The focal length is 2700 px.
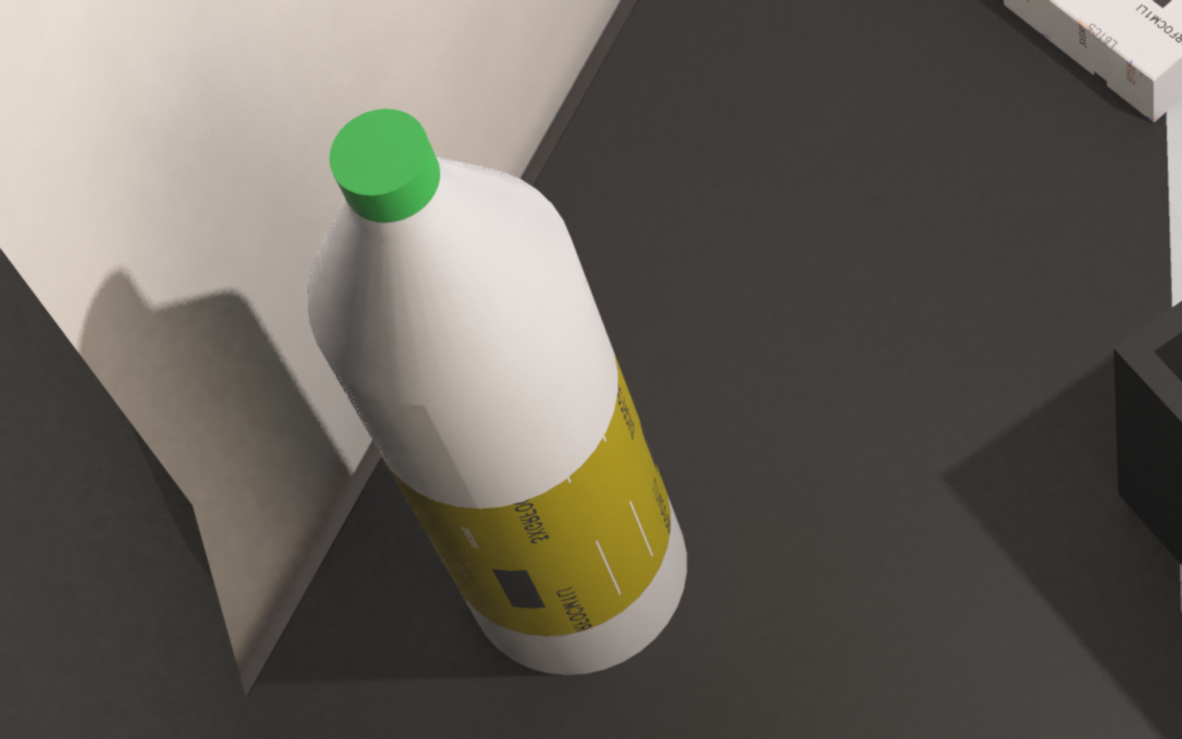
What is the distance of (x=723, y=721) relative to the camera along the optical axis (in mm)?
1024

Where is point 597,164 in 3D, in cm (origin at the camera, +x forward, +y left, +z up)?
(115.1, -0.3, 8.7)

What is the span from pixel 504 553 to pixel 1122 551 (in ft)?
0.81

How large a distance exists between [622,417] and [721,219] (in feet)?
0.71

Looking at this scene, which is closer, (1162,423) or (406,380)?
(406,380)

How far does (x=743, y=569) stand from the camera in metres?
1.05

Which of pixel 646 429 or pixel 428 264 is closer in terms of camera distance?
pixel 428 264

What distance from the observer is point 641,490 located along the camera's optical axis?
3.177 ft

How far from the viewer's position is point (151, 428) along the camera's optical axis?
96.8cm

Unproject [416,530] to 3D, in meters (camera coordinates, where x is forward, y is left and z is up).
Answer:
(1.085, 0.070, -0.065)

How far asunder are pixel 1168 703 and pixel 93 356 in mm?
410

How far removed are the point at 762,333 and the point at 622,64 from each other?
0.492 feet

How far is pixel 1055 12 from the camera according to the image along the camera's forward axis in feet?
3.65

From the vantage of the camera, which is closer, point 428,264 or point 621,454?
point 428,264

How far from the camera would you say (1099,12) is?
1101mm

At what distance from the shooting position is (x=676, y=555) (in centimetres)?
103.4

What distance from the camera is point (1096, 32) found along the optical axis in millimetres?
1097
